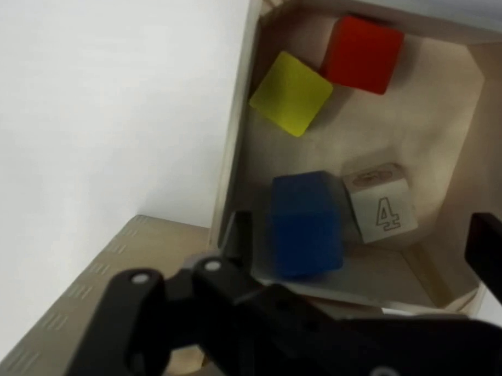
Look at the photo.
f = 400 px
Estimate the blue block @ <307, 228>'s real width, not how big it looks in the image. 1.4 inches
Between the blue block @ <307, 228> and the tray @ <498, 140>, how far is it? 4.1 inches
